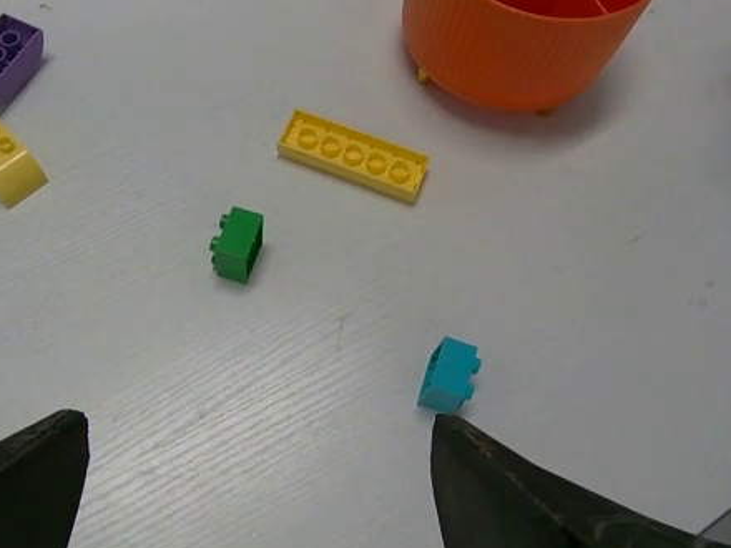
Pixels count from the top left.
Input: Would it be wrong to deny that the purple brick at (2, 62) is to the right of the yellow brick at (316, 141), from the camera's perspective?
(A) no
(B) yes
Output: (A) no
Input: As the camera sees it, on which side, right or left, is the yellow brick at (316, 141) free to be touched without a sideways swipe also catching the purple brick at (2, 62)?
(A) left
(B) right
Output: (B) right
